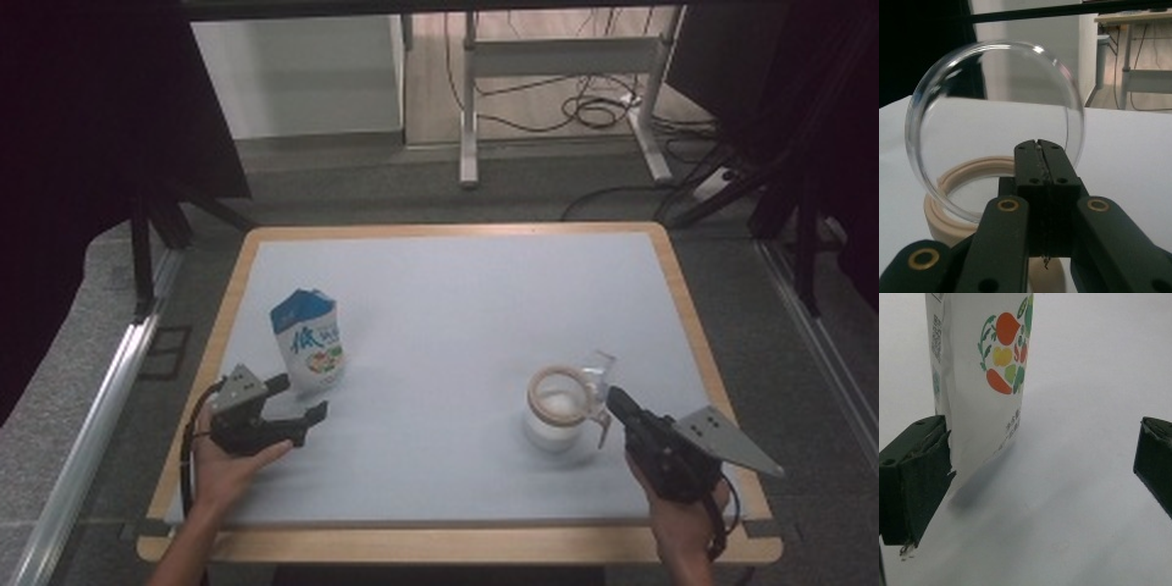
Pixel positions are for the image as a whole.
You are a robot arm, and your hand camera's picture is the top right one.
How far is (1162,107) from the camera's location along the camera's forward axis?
2.136 meters

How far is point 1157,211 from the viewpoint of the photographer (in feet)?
0.865

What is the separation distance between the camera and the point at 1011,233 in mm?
62

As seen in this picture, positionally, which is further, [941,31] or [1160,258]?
[941,31]

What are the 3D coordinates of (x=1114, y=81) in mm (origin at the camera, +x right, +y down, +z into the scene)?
(853, -632, 2601)

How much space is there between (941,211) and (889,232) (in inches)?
6.09

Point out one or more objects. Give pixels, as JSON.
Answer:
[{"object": "clear round lid", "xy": [994, 125]}]

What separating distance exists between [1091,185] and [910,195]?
0.216m

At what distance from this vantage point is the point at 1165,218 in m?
0.255

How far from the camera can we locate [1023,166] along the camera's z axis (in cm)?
9.6

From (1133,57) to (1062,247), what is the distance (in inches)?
72.35

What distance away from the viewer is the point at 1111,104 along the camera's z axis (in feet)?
6.973

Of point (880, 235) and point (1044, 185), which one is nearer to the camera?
point (1044, 185)

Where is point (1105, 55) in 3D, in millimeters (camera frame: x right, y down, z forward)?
(710, -811, 2392)

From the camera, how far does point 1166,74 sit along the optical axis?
1.547m

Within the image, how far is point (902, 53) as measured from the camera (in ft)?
4.329

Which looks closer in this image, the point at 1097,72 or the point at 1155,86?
the point at 1155,86

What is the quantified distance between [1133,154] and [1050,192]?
1.006 ft
